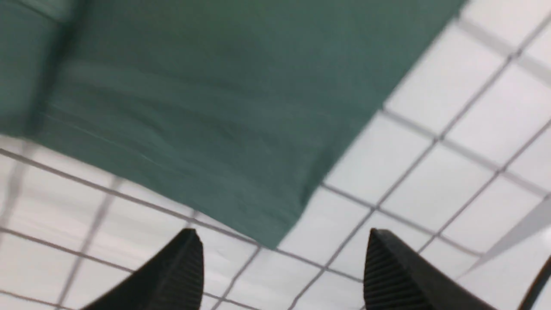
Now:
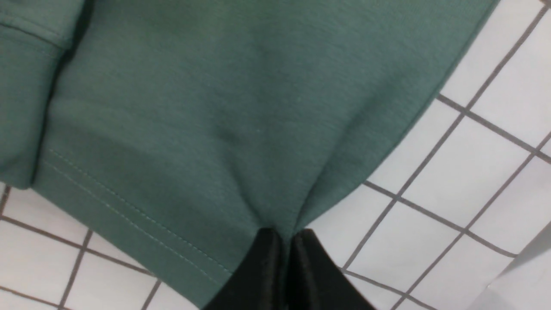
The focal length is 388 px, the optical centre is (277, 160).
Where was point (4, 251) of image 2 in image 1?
[17, 268]
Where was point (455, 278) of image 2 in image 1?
hidden
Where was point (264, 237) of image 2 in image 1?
on the gripper
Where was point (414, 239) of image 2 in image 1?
hidden
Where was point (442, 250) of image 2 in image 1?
hidden
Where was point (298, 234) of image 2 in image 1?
on the gripper
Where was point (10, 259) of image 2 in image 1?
[23, 274]
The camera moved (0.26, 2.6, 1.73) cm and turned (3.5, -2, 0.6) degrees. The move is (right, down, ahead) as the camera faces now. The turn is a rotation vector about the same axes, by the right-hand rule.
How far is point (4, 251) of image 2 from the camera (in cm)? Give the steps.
Match in image 1: (17, 268)
Lens distortion: small
Corrected for the turn = (17, 268) rotated by (-3.5, 2, -0.6) degrees = (33, 294)
Parallax in y = 294 - 251 = 43 px
Pixels from centre = 294 - 160 = 134 px
Depth = (focal length · move down - pixels from centre · move ahead) / parallax = (388 · 2.6 - 134 · 1.73) / 43 = (1008.8 - 231.82) / 43 = 776.98 / 43 = 18.1 cm
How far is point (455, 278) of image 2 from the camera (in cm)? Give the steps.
Match in image 1: hidden, so can't triangulate
Depth ≈ 20.9 cm
